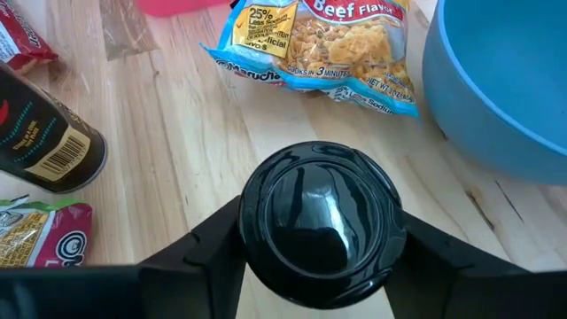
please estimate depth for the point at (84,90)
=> 21.5cm
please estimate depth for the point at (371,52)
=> 17.0cm
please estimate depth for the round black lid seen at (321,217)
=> 7.5cm
